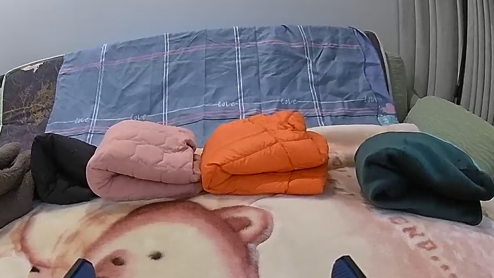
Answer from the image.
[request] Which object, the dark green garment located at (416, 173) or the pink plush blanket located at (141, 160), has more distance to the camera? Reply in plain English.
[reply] Seen from the camera, of the dark green garment located at (416, 173) and the pink plush blanket located at (141, 160) the further one is the pink plush blanket.
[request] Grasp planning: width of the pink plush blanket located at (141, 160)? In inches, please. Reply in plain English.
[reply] To fit around the pink plush blanket located at (141, 160), the fingers should spread 7.7 in.
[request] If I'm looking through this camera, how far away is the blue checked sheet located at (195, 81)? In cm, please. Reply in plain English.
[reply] Seen from the camera, the blue checked sheet located at (195, 81) lies at a depth of 111.3 cm.
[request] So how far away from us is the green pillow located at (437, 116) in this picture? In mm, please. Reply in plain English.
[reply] The camera is separated from the green pillow located at (437, 116) by 821 mm.
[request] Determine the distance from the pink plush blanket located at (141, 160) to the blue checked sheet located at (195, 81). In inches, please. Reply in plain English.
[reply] Measured point to point, the pink plush blanket located at (141, 160) and the blue checked sheet located at (195, 81) are 28.7 in apart.
